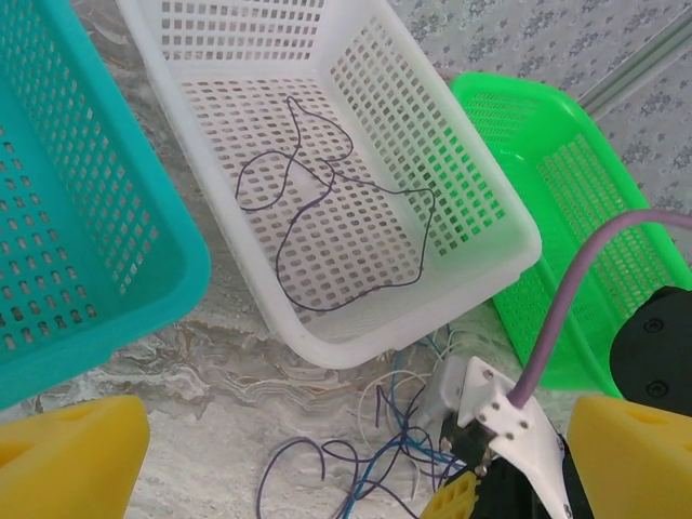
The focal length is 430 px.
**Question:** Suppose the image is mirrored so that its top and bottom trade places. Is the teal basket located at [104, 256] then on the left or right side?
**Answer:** left

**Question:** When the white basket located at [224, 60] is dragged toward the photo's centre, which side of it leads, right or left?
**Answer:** right

